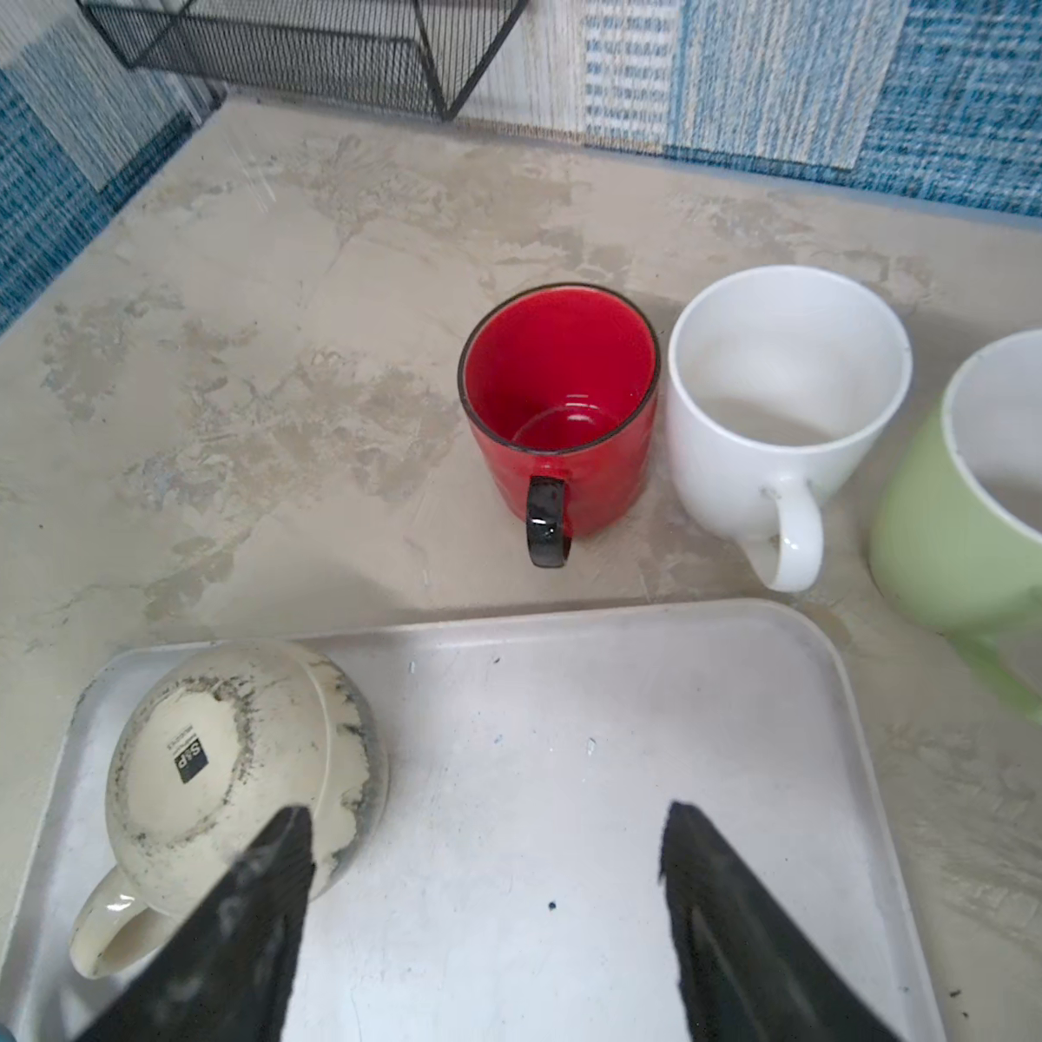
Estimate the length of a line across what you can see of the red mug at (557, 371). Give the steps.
True span ≈ 11.0 cm
Opposite edges: (522, 293), (622, 513)
Span in pixels = √((622 - 522)² + (513 - 293)²) = 242 px
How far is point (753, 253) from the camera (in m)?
0.372
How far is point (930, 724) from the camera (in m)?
0.244
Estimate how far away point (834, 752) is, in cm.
24.3
